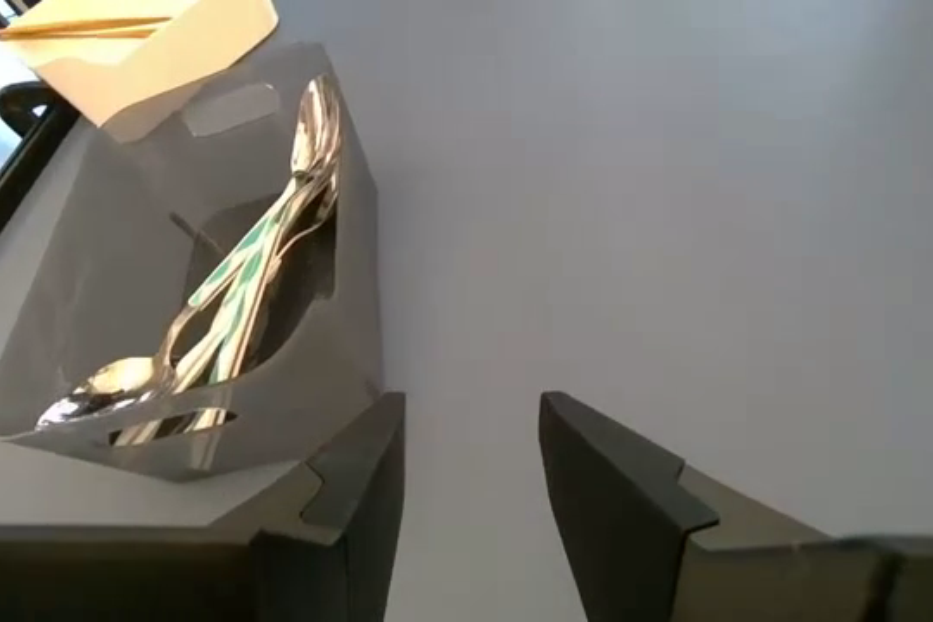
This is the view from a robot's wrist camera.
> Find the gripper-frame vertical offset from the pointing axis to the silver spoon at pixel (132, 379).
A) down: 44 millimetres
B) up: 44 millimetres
A) down: 44 millimetres
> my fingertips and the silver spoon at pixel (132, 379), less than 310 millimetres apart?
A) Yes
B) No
A) Yes
